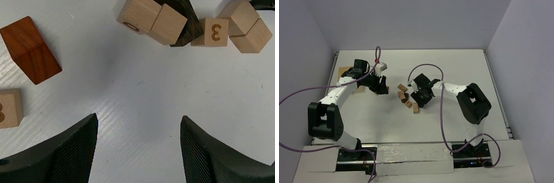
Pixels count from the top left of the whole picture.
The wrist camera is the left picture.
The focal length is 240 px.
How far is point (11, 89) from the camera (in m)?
0.22
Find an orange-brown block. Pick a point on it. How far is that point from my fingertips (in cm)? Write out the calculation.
Where the fingertips would meet: pixel (137, 118), depth ≈ 14.9 cm
Orange-brown block: pixel (30, 50), depth ≈ 20.0 cm
Ahead = object depth - fingertip depth = 20.0 - 14.9 = 5.1 cm
Right of the fingertips ≈ -9.2 cm
Down from the fingertips ≈ -5.2 cm
Straight-line distance = √(ahead² + right² + down²) = √(5.1² + (-9.2)² + (-5.2)²) = 11.7 cm
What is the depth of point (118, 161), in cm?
27.2
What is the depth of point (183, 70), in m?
0.28
